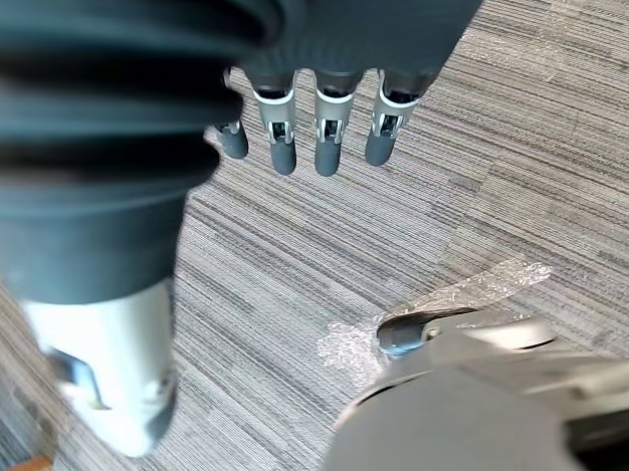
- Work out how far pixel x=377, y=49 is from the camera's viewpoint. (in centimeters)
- 7 centimeters
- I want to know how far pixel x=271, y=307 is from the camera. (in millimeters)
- 631 millimeters
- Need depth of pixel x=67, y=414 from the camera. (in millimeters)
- 691 millimeters
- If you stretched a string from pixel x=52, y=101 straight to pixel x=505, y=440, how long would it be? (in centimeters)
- 18 centimeters
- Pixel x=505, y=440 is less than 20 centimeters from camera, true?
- Yes
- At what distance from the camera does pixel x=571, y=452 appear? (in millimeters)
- 113 millimeters
